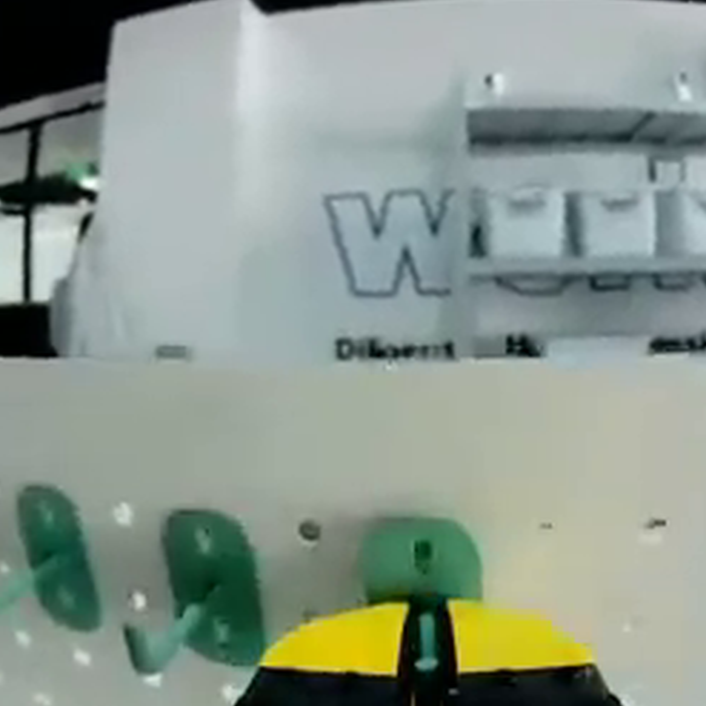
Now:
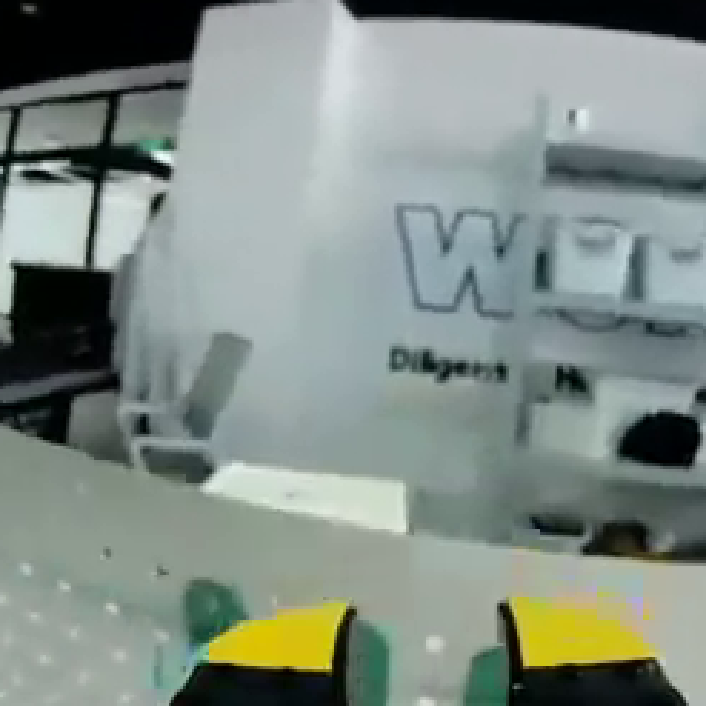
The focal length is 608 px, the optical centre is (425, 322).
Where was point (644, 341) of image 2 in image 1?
[590, 299]
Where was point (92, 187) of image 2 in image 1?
[23, 222]
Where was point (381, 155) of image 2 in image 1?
[303, 147]
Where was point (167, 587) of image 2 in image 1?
[0, 500]
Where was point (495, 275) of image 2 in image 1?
[431, 253]
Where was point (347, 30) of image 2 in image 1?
[257, 27]
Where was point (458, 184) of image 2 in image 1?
[384, 166]
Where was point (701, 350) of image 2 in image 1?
[649, 300]
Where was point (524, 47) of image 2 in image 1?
[435, 22]
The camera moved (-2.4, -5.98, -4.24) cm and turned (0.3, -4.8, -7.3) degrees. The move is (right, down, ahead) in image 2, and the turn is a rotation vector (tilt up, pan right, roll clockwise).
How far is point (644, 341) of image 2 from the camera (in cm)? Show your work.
In image 1: (590, 299)
Lens distortion: too large to triangulate
Depth ≈ 250.2 cm
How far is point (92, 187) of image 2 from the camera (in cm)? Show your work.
In image 1: (23, 222)
Lens distortion: too large to triangulate
Depth ≈ 353.0 cm
